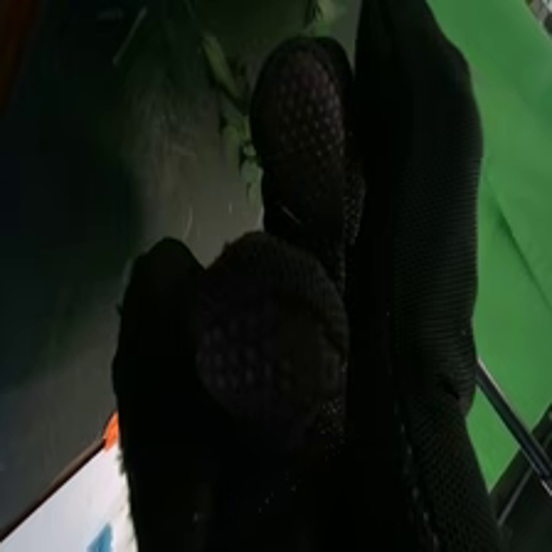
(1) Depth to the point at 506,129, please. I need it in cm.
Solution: 107.4 centimeters.
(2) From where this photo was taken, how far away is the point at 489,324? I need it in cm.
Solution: 115.4 centimeters.
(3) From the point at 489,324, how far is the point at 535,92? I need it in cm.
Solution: 52.2 centimeters.
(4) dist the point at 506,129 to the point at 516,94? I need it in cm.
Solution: 7.6 centimeters.
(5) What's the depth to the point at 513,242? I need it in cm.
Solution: 112.1 centimeters.
